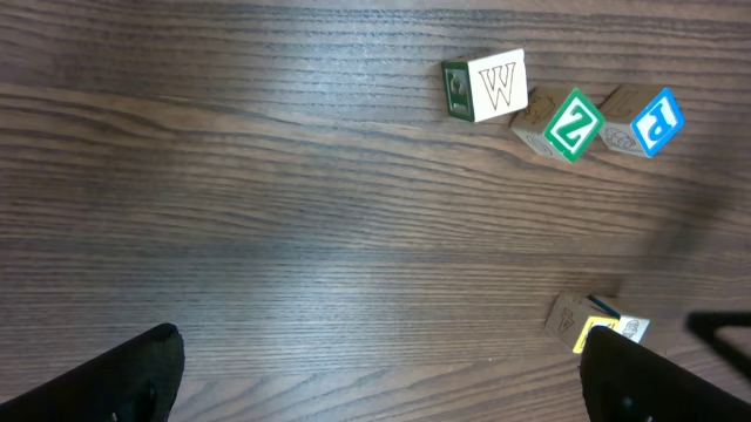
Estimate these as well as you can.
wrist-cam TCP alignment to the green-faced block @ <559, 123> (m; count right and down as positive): [0.097, -0.026]
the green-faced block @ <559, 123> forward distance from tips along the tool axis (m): 0.131
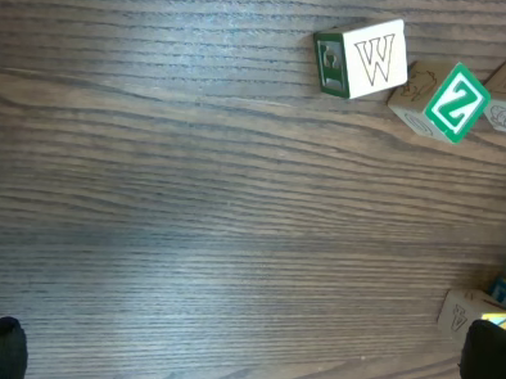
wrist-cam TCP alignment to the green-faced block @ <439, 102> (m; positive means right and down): [0.099, -0.024]
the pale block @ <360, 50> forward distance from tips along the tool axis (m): 0.121
